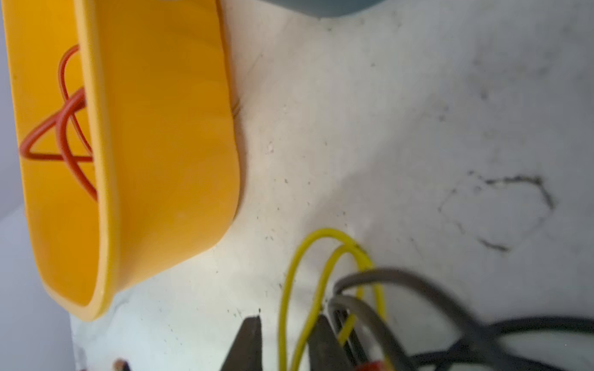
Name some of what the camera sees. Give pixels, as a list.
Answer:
- yellow cable (286, 308)

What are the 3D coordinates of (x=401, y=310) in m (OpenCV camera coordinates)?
(0.034, 0.038, 0.100)

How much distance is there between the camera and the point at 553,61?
0.068 meters

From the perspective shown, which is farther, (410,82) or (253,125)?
(253,125)

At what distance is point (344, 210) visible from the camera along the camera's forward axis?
10.9cm

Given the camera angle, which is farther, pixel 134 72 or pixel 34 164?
pixel 34 164

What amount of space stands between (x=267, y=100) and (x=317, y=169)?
3.8 cm

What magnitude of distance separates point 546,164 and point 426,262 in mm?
39

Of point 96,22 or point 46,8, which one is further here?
point 46,8

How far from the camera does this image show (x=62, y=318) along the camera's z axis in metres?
0.464

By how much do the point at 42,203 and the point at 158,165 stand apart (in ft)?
0.501

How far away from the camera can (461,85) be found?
0.080 meters

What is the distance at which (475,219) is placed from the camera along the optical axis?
0.273 ft

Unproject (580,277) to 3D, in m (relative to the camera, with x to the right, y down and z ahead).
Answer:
(0.065, 0.019, 0.072)

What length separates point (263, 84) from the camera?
0.416ft

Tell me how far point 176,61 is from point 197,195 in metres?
0.050

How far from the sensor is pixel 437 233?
0.090 meters

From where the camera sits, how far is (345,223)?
10.9cm
